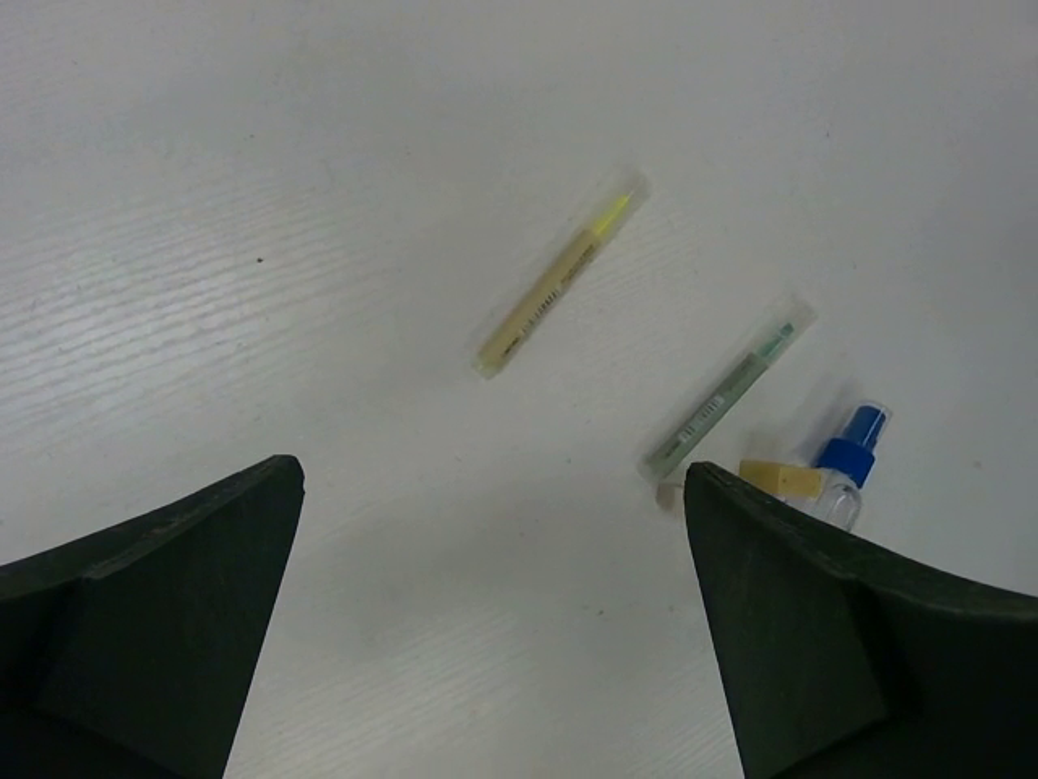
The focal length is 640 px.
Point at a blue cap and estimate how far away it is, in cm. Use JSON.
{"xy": [849, 455], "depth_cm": 29.8}
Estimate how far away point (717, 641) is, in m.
0.13
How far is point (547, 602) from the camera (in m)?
0.29
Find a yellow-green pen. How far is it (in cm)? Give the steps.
Pixel: (628, 193)
Endpoints: (479, 369), (642, 176)
Size in the image = sqrt((642 - 479)^2 + (369 - 176)^2) = 253 px
True size: about 12.1 cm
Depth = focal length * true size / size in the image = 640 * 12.1 / 253 = 30.6 cm
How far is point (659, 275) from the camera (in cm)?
30.2
